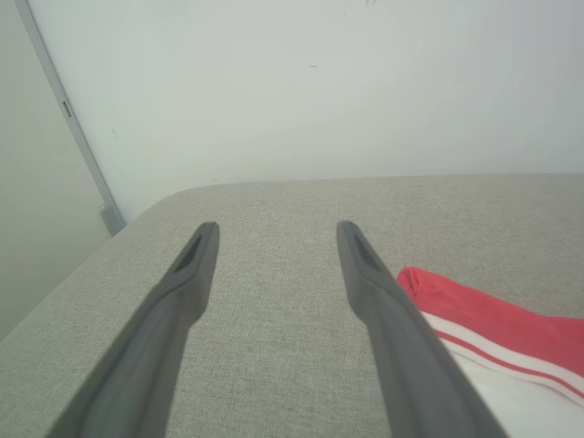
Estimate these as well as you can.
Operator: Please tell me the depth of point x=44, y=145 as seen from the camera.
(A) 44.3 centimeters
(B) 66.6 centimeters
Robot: B
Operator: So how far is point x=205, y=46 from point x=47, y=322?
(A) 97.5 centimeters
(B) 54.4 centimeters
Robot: B
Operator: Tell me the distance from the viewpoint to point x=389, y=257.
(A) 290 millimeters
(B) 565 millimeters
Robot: A
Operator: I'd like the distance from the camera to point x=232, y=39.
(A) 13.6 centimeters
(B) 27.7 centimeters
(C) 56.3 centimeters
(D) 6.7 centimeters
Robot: C
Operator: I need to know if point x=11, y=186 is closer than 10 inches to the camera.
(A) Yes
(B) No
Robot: B
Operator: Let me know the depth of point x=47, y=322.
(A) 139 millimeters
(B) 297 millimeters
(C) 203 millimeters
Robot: B
